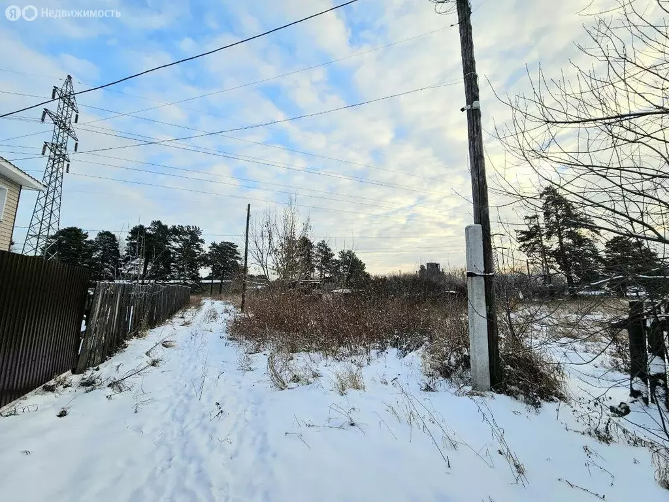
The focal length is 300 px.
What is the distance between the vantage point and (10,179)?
1116cm

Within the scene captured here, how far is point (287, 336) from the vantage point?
791cm

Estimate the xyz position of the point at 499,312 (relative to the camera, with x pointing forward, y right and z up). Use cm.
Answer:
(474, 257, -95)

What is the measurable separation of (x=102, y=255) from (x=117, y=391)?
4412 cm

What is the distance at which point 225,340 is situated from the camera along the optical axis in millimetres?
9391

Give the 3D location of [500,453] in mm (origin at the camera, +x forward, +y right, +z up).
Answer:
(2645, 1443, -1767)

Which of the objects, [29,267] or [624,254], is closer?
[624,254]

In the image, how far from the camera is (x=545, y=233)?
321 centimetres

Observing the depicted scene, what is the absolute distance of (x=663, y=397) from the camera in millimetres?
3250

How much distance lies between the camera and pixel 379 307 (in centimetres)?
860

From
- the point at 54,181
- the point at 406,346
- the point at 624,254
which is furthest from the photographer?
the point at 54,181

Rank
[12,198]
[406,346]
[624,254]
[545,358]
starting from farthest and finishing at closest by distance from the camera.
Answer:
[12,198] → [406,346] → [545,358] → [624,254]

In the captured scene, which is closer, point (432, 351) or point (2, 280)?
point (2, 280)

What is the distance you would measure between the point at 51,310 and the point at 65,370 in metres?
1.16

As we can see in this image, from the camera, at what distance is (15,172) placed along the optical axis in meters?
10.7

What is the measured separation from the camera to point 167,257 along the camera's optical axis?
4381 centimetres

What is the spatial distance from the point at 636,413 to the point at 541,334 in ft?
4.45

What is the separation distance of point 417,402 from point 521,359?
156 cm

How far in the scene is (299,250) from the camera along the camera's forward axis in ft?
43.6

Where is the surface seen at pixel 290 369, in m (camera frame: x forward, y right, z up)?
(5.32, -0.77, -2.08)

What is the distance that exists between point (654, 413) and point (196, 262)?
51287 mm

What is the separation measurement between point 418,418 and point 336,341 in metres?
3.67

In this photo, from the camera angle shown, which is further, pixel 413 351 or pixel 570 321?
pixel 413 351
